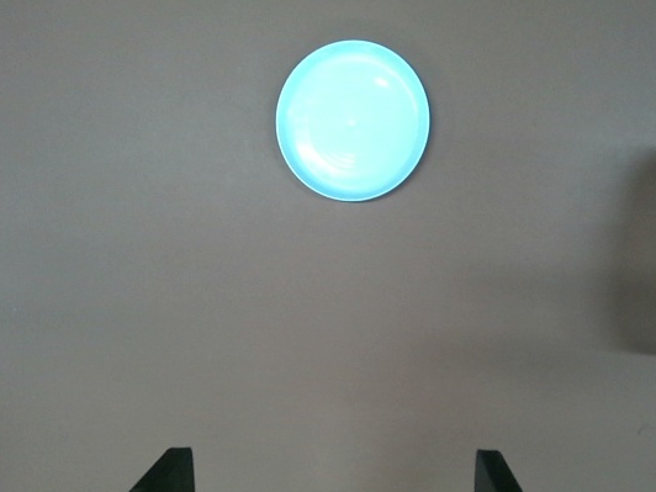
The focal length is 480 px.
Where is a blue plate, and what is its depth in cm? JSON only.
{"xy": [353, 102], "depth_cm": 57.9}
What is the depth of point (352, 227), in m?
0.613
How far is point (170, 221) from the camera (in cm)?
63.0
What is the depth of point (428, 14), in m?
0.560
